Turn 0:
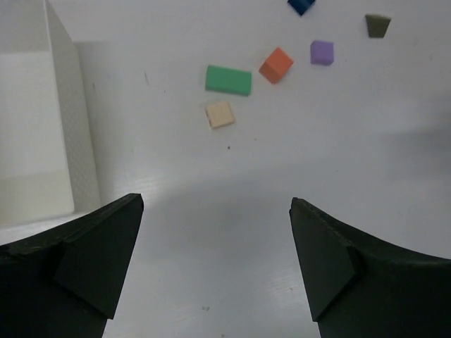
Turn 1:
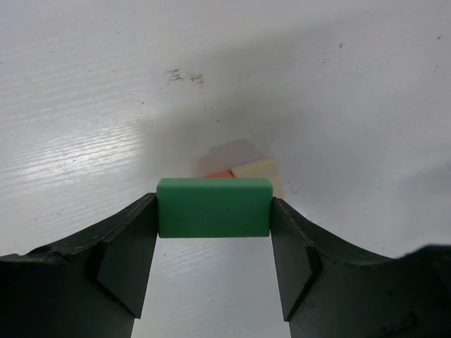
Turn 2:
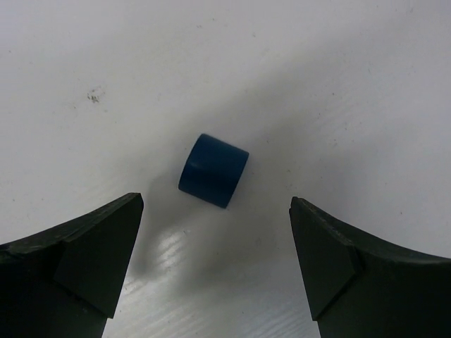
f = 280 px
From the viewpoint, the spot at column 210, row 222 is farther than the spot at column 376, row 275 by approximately 0.10 m.
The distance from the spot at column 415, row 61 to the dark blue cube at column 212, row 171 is 0.14 m.
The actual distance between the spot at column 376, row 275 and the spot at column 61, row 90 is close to 0.18 m.
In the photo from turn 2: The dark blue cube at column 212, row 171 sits 0.15 m from the camera.
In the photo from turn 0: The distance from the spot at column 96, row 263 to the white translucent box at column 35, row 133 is 0.28 m.
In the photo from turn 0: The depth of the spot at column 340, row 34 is 0.42 m.
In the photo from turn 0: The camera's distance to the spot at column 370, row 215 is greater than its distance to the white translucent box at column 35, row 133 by 0.09 m.
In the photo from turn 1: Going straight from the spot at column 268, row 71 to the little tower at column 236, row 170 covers 0.08 m.
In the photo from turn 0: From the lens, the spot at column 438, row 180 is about 0.43 m away.
